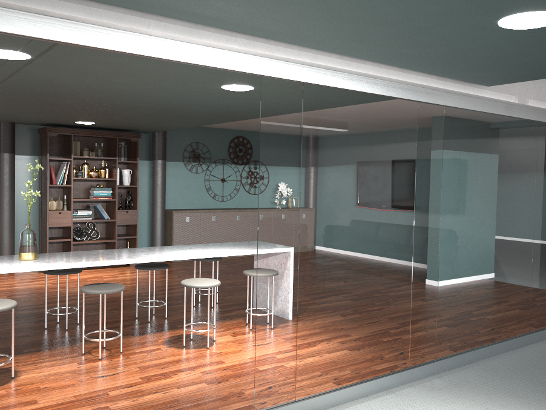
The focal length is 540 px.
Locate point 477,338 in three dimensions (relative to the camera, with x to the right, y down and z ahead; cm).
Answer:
(155, 101, 408)

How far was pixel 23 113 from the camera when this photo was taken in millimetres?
6150

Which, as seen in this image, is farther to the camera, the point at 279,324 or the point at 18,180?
the point at 18,180

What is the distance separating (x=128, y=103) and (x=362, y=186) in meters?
2.81

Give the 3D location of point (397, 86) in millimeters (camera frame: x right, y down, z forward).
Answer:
(785, -744, 3380)

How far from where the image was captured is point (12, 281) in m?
6.72

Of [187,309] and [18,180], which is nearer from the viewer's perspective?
[187,309]

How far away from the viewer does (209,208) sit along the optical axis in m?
9.34

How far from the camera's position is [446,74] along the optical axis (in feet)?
11.2

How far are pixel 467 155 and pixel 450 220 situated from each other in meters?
0.49

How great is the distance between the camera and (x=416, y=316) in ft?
11.9

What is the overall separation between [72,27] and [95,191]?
5.84 metres

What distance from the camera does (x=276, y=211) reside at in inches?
114

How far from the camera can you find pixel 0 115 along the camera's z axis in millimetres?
6468

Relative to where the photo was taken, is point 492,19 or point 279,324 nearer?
point 492,19

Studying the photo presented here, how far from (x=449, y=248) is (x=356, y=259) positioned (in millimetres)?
931

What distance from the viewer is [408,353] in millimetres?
3609

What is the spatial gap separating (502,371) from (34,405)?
313 centimetres

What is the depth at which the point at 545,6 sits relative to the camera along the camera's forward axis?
2.08 meters

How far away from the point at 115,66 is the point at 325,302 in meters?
1.96

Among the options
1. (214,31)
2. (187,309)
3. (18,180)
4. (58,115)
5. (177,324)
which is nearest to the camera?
(214,31)

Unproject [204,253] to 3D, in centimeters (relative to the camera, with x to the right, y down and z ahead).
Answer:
(-59, 41, 459)

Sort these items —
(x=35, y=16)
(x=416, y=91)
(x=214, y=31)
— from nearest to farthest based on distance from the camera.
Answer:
(x=35, y=16) < (x=214, y=31) < (x=416, y=91)
